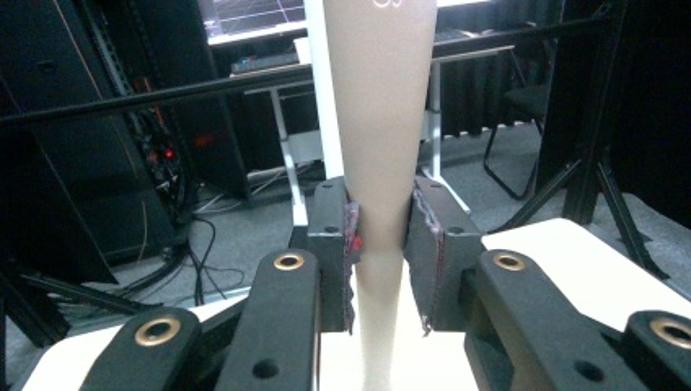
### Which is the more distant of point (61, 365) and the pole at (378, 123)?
That would be point (61, 365).

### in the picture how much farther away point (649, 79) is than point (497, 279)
Around 103.3 cm deeper.

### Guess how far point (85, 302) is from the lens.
It's roughly 111.8 cm from the lens.

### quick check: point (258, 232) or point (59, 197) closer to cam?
I'd say point (59, 197).

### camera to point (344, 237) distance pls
Depth: 7.9 cm.

